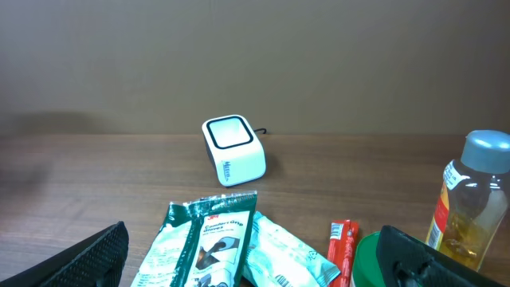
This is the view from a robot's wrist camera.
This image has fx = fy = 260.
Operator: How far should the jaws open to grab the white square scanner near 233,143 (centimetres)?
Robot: 9.1
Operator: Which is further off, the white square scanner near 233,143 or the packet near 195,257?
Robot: white square scanner
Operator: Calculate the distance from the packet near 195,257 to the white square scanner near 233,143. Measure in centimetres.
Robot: 21.4
